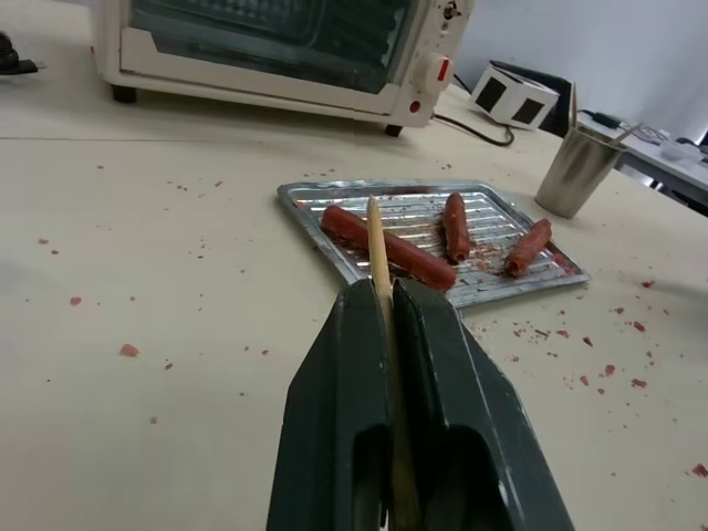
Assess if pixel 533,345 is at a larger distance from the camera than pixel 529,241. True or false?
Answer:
false
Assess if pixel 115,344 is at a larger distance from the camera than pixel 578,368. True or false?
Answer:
false
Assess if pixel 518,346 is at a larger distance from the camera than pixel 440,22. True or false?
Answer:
false
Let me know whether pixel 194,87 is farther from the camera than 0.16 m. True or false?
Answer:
true
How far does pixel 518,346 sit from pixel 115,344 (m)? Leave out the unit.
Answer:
0.209
